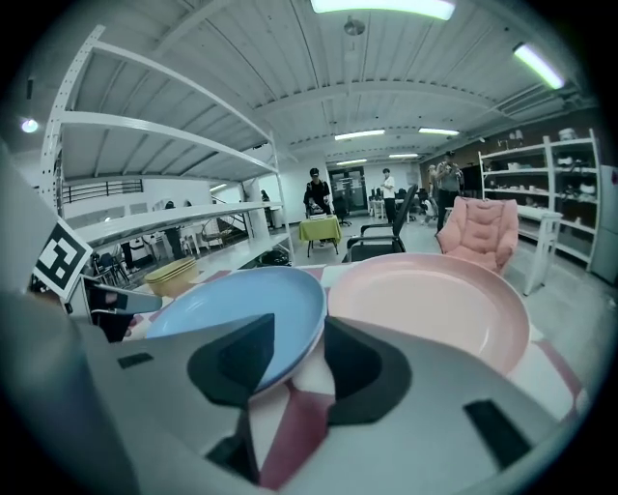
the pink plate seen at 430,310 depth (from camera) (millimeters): 146
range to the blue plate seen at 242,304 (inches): 9.5
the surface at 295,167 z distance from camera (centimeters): 500.3
